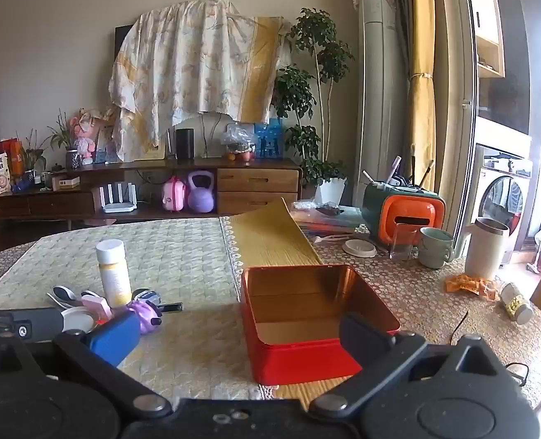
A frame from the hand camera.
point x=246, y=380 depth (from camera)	0.321 m
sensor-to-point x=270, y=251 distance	0.669 m
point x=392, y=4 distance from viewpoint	1.457 m
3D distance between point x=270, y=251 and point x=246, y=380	0.367 m
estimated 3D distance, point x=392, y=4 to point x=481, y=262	1.721 m
